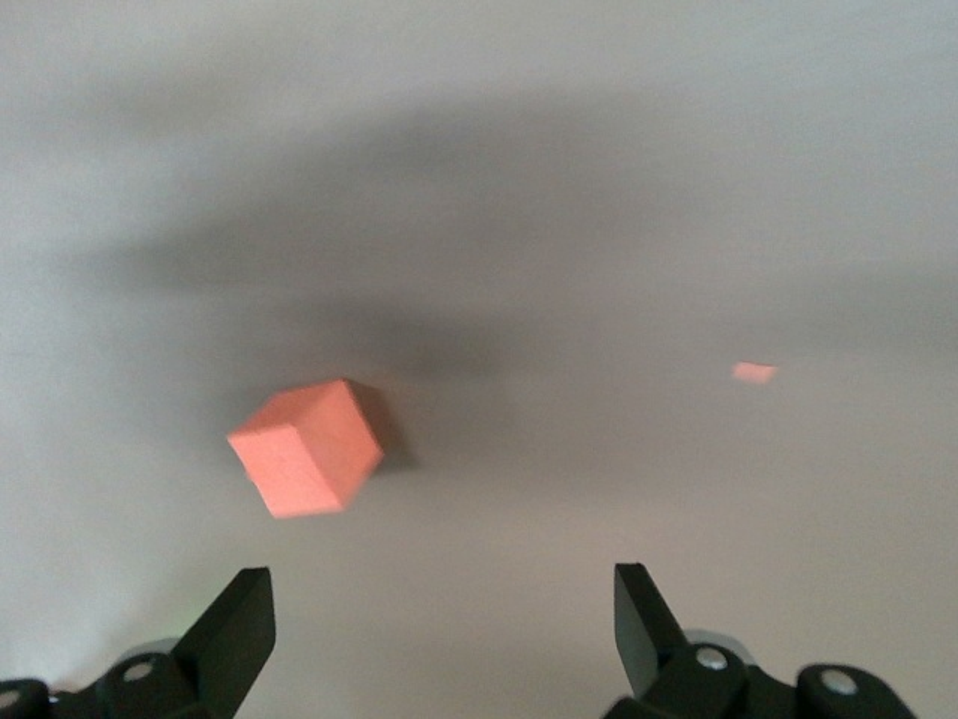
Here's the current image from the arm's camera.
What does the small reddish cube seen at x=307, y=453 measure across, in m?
0.078 metres
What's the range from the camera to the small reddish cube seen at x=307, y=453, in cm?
33.0 centimetres
